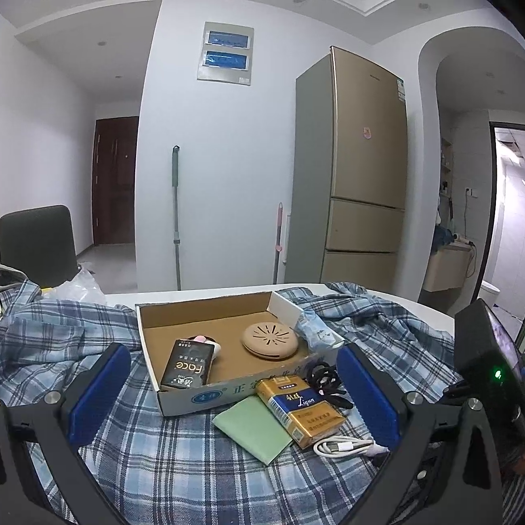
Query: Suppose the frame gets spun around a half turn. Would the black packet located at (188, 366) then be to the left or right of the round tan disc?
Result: right
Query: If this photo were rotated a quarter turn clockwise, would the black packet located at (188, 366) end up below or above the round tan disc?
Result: above
